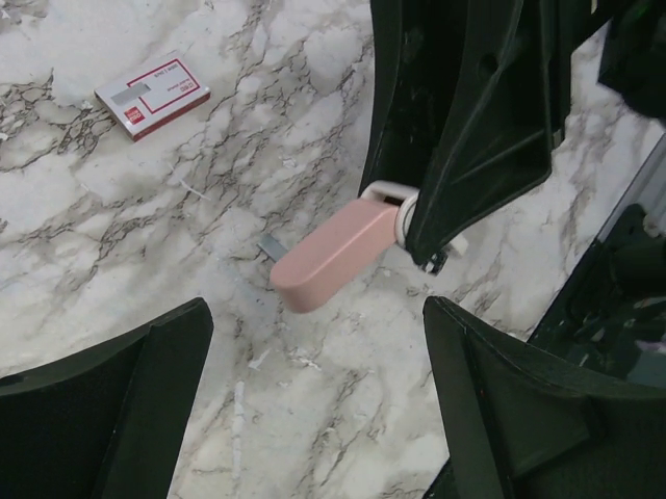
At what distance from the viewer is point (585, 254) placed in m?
0.46

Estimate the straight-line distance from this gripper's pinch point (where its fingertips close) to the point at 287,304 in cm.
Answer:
1.3

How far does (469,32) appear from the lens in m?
0.15

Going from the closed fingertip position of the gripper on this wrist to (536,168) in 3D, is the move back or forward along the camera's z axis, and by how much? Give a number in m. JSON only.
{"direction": "forward", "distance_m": 0.038}

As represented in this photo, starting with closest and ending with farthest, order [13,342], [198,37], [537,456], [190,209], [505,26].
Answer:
[537,456], [505,26], [13,342], [190,209], [198,37]

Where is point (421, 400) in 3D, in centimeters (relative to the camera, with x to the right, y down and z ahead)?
(7.2, 12.3, 34.3)

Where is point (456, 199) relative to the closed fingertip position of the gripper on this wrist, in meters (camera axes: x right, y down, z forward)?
(0.058, -0.042, 0.024)

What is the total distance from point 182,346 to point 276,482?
0.21m

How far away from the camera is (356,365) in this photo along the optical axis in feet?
1.07

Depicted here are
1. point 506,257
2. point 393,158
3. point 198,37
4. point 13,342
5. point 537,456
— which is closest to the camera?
point 537,456

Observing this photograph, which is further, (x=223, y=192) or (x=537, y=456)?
(x=223, y=192)

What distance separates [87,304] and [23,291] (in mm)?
36

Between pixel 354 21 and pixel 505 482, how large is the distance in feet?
1.33

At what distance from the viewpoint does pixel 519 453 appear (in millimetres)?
76

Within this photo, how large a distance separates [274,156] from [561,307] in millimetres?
332

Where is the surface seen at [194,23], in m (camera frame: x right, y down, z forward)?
(-0.114, -0.184, 0.321)

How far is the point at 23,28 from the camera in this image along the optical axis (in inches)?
10.73

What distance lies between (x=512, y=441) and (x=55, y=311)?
0.891ft

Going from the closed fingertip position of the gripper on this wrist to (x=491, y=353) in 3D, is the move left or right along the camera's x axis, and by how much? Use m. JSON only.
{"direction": "right", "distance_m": 0.042}

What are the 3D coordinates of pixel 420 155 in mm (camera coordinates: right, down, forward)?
(37, -44, 182)

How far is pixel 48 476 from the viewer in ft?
0.22

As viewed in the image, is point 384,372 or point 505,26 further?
point 384,372

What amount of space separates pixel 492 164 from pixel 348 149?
195 millimetres

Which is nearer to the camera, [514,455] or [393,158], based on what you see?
[514,455]

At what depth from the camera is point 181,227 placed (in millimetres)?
290

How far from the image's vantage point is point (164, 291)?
0.28 m

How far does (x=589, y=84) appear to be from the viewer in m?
0.52
